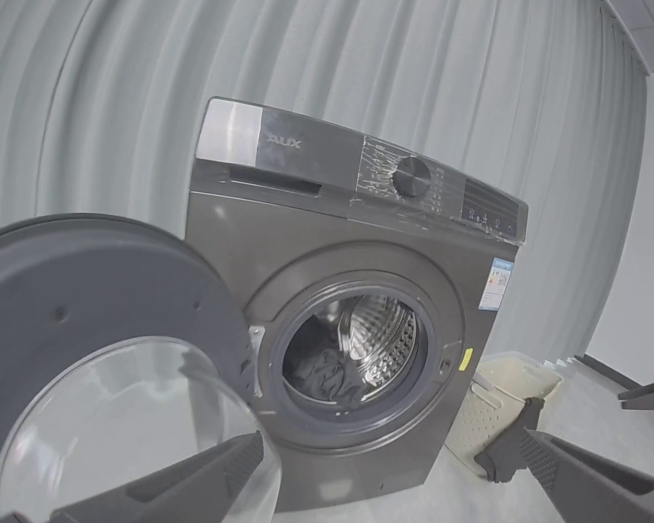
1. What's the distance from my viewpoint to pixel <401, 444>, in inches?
20.9 in
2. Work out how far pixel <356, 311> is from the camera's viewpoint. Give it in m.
0.733 m
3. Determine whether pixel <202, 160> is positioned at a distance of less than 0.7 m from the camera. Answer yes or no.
Yes
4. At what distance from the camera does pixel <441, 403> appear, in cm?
53.1 cm
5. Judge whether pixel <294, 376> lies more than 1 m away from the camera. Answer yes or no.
No
